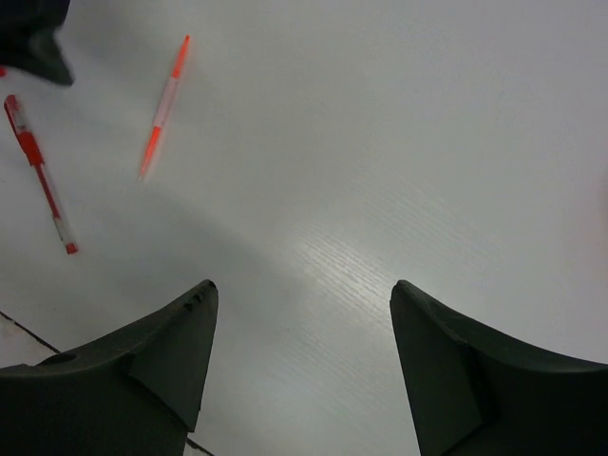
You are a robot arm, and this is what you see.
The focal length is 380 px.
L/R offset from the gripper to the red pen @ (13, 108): Left 25.4 cm.
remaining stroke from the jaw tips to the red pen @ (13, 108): 21.6 cm.
